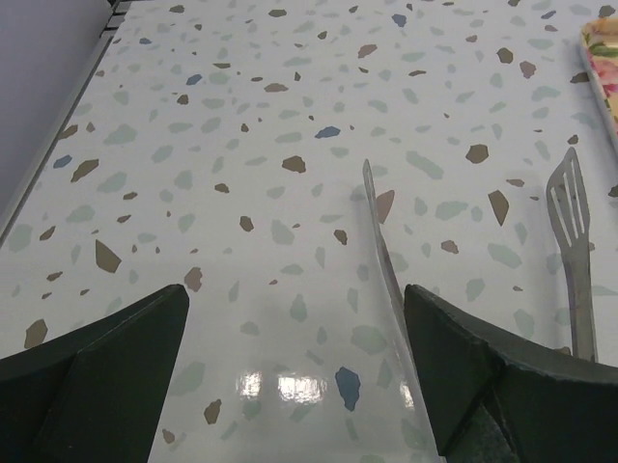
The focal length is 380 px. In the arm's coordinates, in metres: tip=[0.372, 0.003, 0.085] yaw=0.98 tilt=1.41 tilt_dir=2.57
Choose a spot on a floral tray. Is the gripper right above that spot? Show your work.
Floral tray: at (600, 34)
Spot straight below the gripper: (317, 348)
Offset right in the image ≈ 0.232 m
Offset up in the image ≈ 0.235 m
Image right, in the arm's axes = (cos(yaw), sin(yaw)) = (cos(0.98), sin(0.98)) = (0.557, 0.830)
Image up, in the arm's axes = (-sin(yaw), cos(yaw)) = (-0.830, 0.557)
Move = offset right * image right + offset up * image up = 0.232 * (0.557, 0.830) + 0.235 * (-0.830, 0.557) = (-0.066, 0.323) m
New position = tip + move = (0.372, 0.003) + (-0.066, 0.323) = (0.306, 0.326) m
Length of the move = sqrt((-0.066)^2 + 0.323^2) = 0.330 m
Lined up (within 0.02 m)? 0.330 >= 0.02, so no
